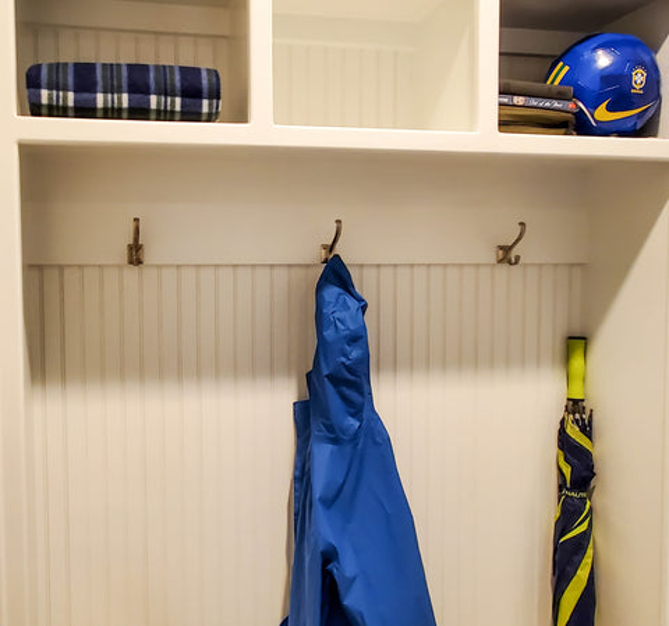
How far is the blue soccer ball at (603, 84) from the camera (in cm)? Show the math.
Opposite edges: (545, 81), (661, 82)
Real size ~ 19.8 cm
Apparent size = sqrt((661 - 545)**2 + (82 - 81)**2) = 116 px
Focal length ~ 730 px
Depth = focal length * real size / apparent size = 730 * 19.8 / 116 = 124.6 cm
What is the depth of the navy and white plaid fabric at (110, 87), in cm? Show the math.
Opposite edges: (26, 87), (221, 94)
Real size ~ 28.3 cm
Apparent size = sqrt((221 - 26)**2 + (94 - 87)**2) = 195 px
Depth = focal length * real size / apparent size = 730 * 28.3 / 195 = 105.9 cm
